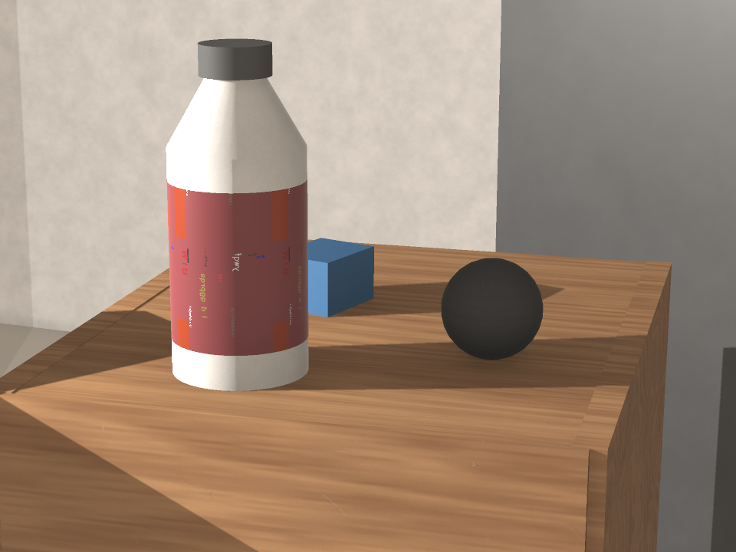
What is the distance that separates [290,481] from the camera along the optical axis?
628 mm

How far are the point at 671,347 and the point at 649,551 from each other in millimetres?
278

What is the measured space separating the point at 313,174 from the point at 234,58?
3.465 metres

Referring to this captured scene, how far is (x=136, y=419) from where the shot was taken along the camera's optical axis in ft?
2.097

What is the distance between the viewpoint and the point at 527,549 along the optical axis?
61.0 centimetres

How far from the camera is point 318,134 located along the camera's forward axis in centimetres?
406.7

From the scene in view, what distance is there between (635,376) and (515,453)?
0.112 metres

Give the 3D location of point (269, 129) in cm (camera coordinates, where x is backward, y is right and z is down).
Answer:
(-64.2, -3.9, -5.8)

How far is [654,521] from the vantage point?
87.1 centimetres

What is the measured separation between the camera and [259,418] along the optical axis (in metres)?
0.628

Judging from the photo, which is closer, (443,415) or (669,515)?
(443,415)

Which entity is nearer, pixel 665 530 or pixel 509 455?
pixel 509 455

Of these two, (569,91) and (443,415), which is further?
(569,91)

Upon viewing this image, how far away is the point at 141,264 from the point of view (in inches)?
170.82

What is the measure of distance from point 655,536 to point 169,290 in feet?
0.985

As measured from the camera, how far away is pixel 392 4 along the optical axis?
391.6cm

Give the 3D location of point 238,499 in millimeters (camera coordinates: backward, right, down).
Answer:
(-636, -51, 88)
